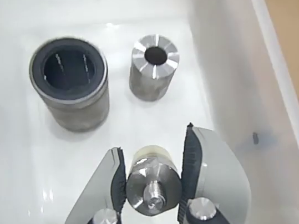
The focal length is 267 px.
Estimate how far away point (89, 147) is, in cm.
23.7
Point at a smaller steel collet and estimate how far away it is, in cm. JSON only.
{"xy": [154, 67], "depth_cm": 20.7}
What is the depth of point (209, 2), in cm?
23.6
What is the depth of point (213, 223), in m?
0.08
